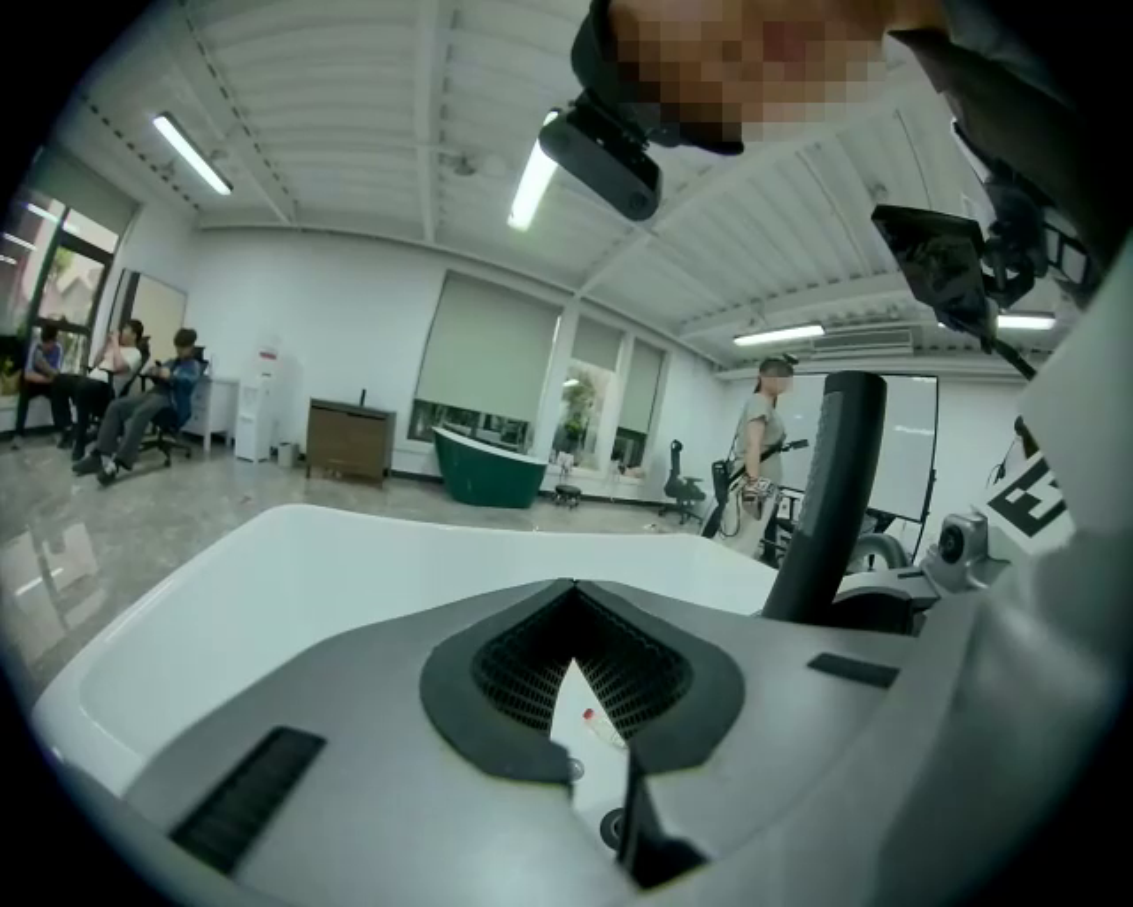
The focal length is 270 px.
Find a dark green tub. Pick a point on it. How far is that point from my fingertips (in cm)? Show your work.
Where the fingertips would meet: pixel (584, 571), depth: about 11.0 cm
Dark green tub: pixel (487, 473), depth: about 246.7 cm
Ahead = object depth - fingertip depth = 246.7 - 11.0 = 235.7 cm
Right of the fingertips: about -75.6 cm
Down from the fingertips: about 18.0 cm
Distance = sqrt(ahead^2 + right^2 + down^2) = sqrt(235.7^2 + (-75.6)^2 + 18.0^2) = 248.2 cm
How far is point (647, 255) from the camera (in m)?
2.337
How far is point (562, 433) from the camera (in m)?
3.541
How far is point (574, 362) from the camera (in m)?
3.456
